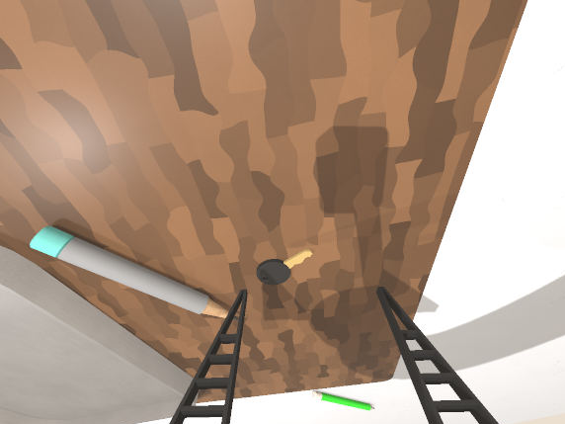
Tell me: the pen @ (341, 400) or pixel (286, 37), which is nearer the camera?
pixel (286, 37)

How far do you reckon the tray @ (52, 361) is from the pen @ (341, 400)? Roughly is fine.
339 mm

Tell me how far into the scene the marker @ (122, 271) sits, measured from the camera. Roughly is fine.
144 mm

